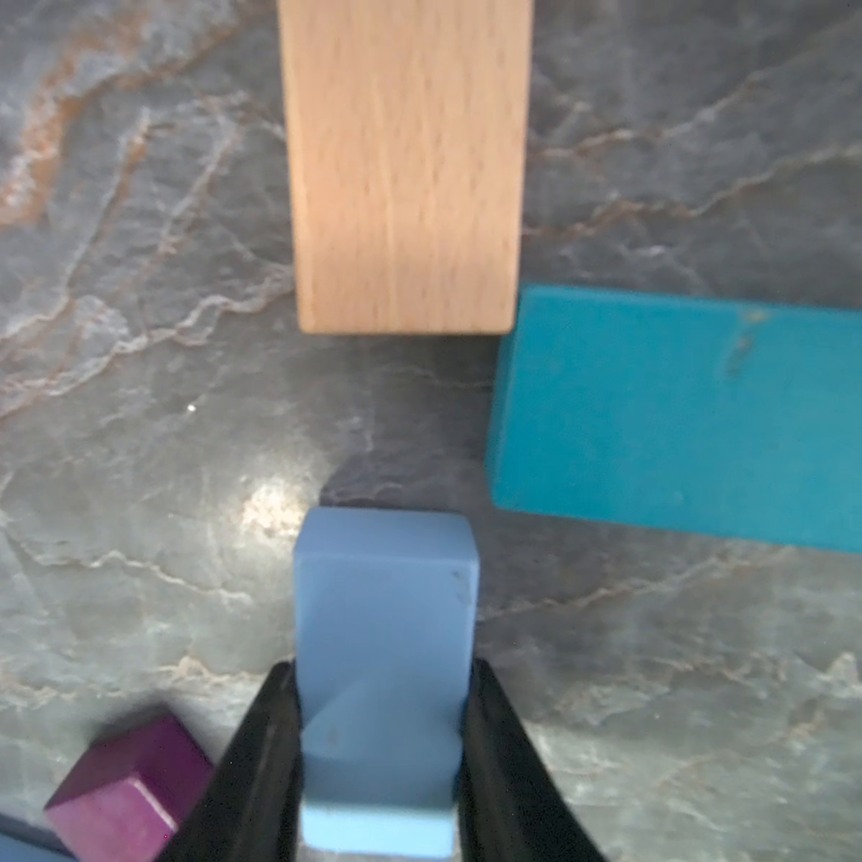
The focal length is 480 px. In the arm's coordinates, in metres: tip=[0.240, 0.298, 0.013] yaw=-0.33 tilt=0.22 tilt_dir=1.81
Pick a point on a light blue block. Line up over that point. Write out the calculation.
Light blue block: pixel (384, 597)
Spot straight below the gripper: (373, 697)
Offset right in the picture ≈ 0.003 m
Offset up in the picture ≈ 0.028 m
Picture right, in the arm's axes = (cos(yaw), sin(yaw)) = (cos(-0.33), sin(-0.33)) = (0.946, -0.324)
Picture up, in the arm's axes = (-sin(yaw), cos(yaw)) = (0.324, 0.946)
Move = offset right * picture right + offset up * picture up = 0.003 * (0.946, -0.324) + 0.028 * (0.324, 0.946) = (0.012, 0.026) m
Goal = tip + move = (0.240, 0.298) + (0.012, 0.026) = (0.252, 0.324) m
Length of the move = sqrt(0.012^2 + 0.026^2) = 0.029 m
Lined up before the move (within 0.02 m)? 0.029 >= 0.02, so no
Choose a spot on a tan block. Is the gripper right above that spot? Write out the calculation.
Tan block: pixel (404, 164)
Spot straight below the gripper: (373, 697)
Offset right in the picture ≈ 0.004 m
Offset up in the picture ≈ 0.087 m
Picture right, in the arm's axes = (cos(yaw), sin(yaw)) = (cos(-0.33), sin(-0.33)) = (0.946, -0.324)
Picture up, in the arm's axes = (-sin(yaw), cos(yaw)) = (0.324, 0.946)
Move = offset right * picture right + offset up * picture up = 0.004 * (0.946, -0.324) + 0.087 * (0.324, 0.946) = (0.032, 0.081) m
Goal = tip + move = (0.240, 0.298) + (0.032, 0.081) = (0.272, 0.379) m
Length of the move = sqrt(0.032^2 + 0.081^2) = 0.087 m
Lined up (within 0.02 m)? 0.087 >= 0.02, so no
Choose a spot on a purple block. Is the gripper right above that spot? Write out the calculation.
Purple block: pixel (127, 791)
Spot straight below the gripper: (373, 697)
Offset right in the picture ≈ -0.049 m
Offset up in the picture ≈ -0.020 m
Picture right, in the arm's axes = (cos(yaw), sin(yaw)) = (cos(-0.33), sin(-0.33)) = (0.946, -0.324)
Picture up, in the arm's axes = (-sin(yaw), cos(yaw)) = (0.324, 0.946)
Move = offset right * picture right + offset up * picture up = -0.049 * (0.946, -0.324) + (-0.020) * (0.324, 0.946) = (-0.053, -0.003) m
Goal = tip + move = (0.240, 0.298) + (-0.053, -0.003) = (0.187, 0.295) m
Length of the move = sqrt((-0.053)^2 + (-0.003)^2) = 0.053 m
Lined up (within 0.02 m)? 0.053 >= 0.02, so no
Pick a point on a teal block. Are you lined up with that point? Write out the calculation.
Teal block: pixel (740, 417)
Spot straight below the gripper: (373, 697)
Offset right in the picture ≈ 0.049 m
Offset up in the picture ≈ 0.058 m
Picture right, in the arm's axes = (cos(yaw), sin(yaw)) = (cos(-0.33), sin(-0.33)) = (0.946, -0.324)
Picture up, in the arm's axes = (-sin(yaw), cos(yaw)) = (0.324, 0.946)
Move = offset right * picture right + offset up * picture up = 0.049 * (0.946, -0.324) + 0.058 * (0.324, 0.946) = (0.065, 0.039) m
Goal = tip + move = (0.240, 0.298) + (0.065, 0.039) = (0.305, 0.337) m
Length of the move = sqrt(0.065^2 + 0.039^2) = 0.076 m
Lined up (within 0.02 m)? 0.076 >= 0.02, so no
